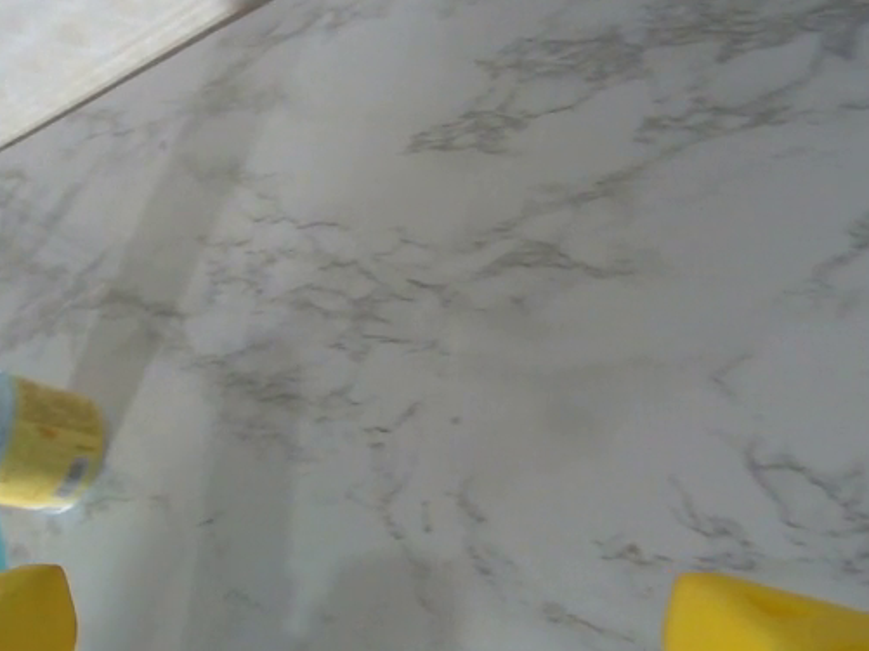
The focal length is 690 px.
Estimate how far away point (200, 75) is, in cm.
50.0
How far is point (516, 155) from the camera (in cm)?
30.8
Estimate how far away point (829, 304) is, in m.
0.215
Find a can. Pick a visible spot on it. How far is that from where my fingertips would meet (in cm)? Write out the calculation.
Where the fingertips would meet: pixel (370, 606), depth ≈ 9.3 cm
Can: pixel (37, 438), depth ≈ 38.0 cm
Forward = object depth − fingertip depth = 38.0 − 9.3 = 28.7 cm
Right of the fingertips ≈ -18.4 cm
Down from the fingertips ≈ 1.8 cm
Straight-line distance = √(forward² + right² + down²) = √(28.7² + (-18.4)² + 1.8²) = 34.1 cm
